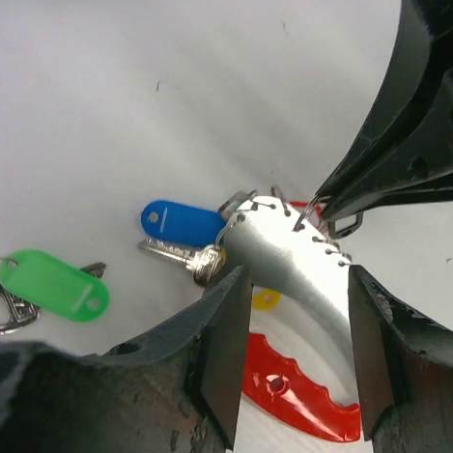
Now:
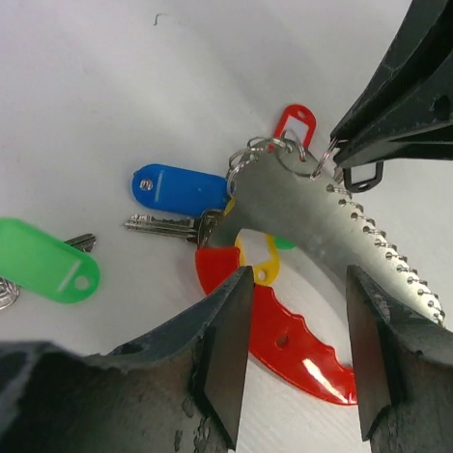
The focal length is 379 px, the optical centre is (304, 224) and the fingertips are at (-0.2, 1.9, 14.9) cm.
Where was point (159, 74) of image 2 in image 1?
[162, 130]
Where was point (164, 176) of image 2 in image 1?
[169, 210]
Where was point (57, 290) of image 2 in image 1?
[71, 310]
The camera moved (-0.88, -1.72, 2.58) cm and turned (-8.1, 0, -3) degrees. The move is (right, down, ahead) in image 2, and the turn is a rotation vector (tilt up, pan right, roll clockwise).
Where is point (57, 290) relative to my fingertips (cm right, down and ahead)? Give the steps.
In image 1: (71, 310)
Lens distortion: small
Without the rotation = (71, 310) rotated by (8.1, 0, 3) degrees = (73, 243)
Parallax in y = 243 - 290 = -47 px
Pixels from centre = 243 - 224 = 19 px
Depth = (focal length * move down - pixels from centre * move ahead) / parallax = (379 * (-1.72) - 19 * 2.58) / (-47) = (-651.88 - 49.02) / (-47) = -700.9 / (-47) = 14.9 cm
Right of the camera ≈ -9.9 cm
Down from the camera ≈ 2.6 cm
Offset = (right, down, depth) - fingertips = (-9.9, 2.6, 14.9) - (-0.2, 1.9, 14.9) = (-9.7, 0.7, 0.0) cm
Would the fingertips close on that exact spot? no
